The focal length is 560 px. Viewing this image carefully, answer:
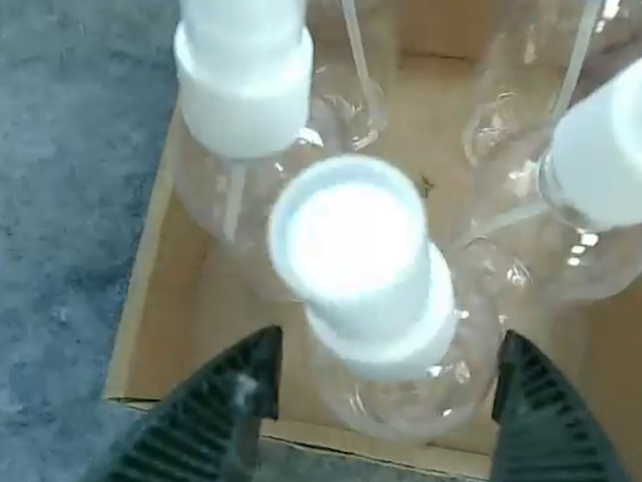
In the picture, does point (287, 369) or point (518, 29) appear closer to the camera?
point (518, 29)

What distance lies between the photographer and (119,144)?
0.226 m

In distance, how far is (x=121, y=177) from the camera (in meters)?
0.222

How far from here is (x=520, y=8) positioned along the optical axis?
5.71 inches

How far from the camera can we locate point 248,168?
11.0cm

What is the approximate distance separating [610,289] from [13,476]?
0.637 ft

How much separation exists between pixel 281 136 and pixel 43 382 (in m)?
0.152

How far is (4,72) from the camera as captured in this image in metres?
0.239

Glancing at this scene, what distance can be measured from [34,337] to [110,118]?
88 mm

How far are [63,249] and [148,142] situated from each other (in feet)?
0.169

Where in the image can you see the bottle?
(352, 252)

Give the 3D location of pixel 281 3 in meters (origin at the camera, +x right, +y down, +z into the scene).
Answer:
(-0.005, -0.032, 0.077)

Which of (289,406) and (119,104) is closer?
(289,406)

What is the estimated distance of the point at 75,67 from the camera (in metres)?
0.237

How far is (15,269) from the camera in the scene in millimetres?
215

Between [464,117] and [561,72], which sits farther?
[464,117]

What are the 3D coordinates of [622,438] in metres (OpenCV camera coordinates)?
(0.087, 0.057, 0.160)

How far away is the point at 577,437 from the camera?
8.9 cm
